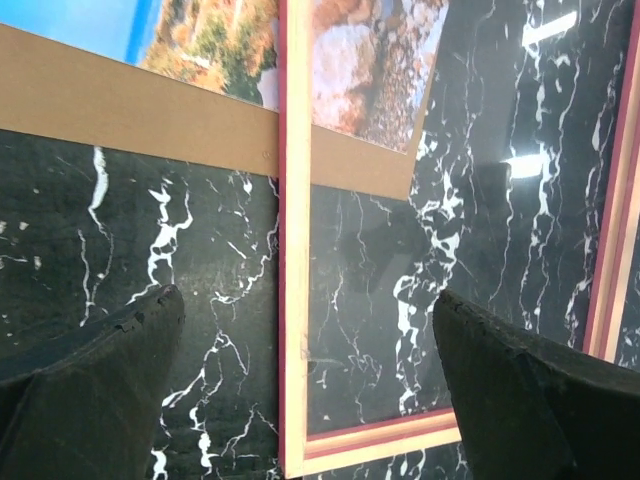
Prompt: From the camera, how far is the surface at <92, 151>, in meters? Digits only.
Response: 0.263

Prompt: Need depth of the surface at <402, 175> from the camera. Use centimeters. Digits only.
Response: 33.0

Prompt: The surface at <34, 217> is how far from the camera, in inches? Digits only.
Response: 10.2

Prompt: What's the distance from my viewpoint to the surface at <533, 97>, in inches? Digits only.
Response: 14.2

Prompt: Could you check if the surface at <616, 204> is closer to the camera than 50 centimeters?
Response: yes

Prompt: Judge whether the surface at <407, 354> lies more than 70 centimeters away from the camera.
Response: no

